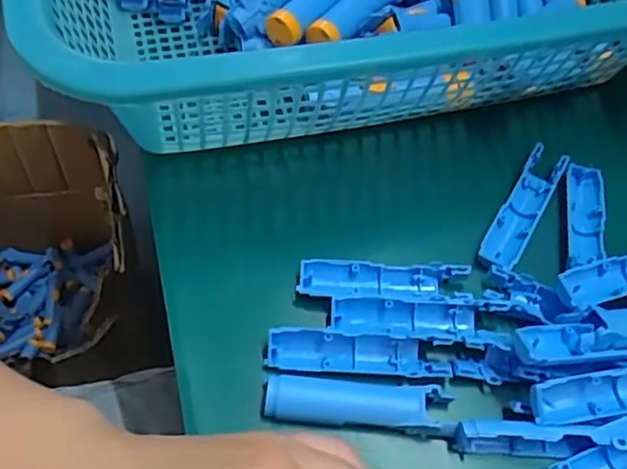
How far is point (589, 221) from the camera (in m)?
0.323
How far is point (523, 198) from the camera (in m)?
0.321
